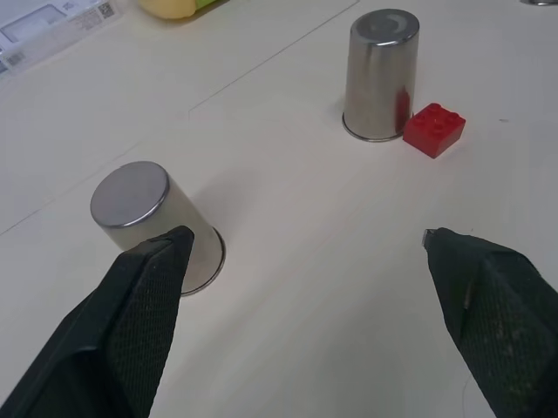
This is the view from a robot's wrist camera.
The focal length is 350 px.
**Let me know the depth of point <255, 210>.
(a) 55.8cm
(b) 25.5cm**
(b) 25.5cm

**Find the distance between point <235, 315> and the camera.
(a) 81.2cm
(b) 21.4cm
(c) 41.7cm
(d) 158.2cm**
(b) 21.4cm

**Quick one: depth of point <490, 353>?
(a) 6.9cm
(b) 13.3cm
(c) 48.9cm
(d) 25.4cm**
(a) 6.9cm

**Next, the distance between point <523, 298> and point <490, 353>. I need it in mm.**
15mm

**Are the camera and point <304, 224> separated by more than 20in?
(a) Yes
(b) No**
(b) No

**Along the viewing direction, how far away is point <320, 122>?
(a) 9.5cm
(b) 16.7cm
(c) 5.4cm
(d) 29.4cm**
(d) 29.4cm

